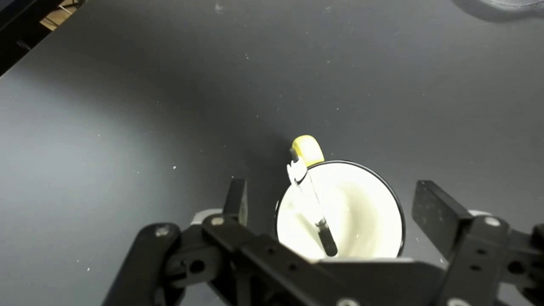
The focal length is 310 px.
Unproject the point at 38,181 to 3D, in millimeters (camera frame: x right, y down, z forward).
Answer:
(-232, 27, 309)

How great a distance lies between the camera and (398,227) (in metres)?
0.226

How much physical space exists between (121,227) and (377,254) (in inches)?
9.24

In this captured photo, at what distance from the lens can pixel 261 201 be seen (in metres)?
0.314

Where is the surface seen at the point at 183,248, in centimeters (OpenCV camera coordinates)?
(-3.1, 3.3, 10.8)

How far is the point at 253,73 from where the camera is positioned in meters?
0.347

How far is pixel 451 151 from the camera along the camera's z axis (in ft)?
1.106

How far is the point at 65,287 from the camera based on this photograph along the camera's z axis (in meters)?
0.287

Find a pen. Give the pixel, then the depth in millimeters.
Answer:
(327,240), 250 millimeters

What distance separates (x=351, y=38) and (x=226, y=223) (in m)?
0.315

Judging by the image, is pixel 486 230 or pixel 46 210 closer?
pixel 486 230

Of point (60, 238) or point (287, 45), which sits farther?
point (287, 45)

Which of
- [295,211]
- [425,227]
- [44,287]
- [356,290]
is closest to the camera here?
[356,290]

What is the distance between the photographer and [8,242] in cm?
29.4

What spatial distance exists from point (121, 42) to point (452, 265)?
377 mm

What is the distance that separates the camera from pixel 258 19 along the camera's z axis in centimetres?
36.3

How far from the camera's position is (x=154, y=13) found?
35.9 centimetres

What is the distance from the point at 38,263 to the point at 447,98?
0.450 metres
